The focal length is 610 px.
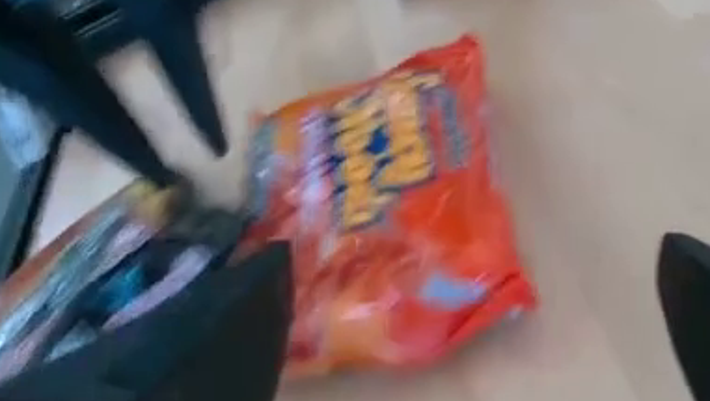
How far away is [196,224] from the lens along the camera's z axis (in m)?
0.25

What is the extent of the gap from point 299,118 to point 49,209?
0.21 metres

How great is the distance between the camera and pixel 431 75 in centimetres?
24.1

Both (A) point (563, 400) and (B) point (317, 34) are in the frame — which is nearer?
(A) point (563, 400)

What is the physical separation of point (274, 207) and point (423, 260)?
0.229 feet

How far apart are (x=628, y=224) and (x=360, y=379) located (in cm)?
11.2

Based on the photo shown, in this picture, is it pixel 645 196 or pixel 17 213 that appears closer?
pixel 645 196

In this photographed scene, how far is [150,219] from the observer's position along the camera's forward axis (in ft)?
0.82

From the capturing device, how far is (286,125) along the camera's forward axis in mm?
263

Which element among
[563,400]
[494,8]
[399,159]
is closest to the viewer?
[563,400]

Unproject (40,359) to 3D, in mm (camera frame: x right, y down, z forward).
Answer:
(-113, 57, 232)

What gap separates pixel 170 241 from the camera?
0.790ft

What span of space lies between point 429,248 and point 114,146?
115 mm

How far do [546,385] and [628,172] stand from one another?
0.09 metres

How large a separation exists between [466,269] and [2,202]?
1.145 feet

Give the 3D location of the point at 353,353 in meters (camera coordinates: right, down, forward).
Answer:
(0.000, 0.048, 0.195)

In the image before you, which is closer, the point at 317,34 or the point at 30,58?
the point at 30,58

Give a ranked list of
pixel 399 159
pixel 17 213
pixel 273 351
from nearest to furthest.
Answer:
pixel 273 351 < pixel 399 159 < pixel 17 213

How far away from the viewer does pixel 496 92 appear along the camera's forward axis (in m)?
0.28

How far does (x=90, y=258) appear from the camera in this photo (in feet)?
0.83

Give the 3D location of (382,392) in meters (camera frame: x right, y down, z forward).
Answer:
(0.010, 0.066, 0.213)

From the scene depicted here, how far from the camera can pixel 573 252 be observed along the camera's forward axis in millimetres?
214

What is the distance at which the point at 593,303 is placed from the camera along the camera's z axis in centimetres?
19.8
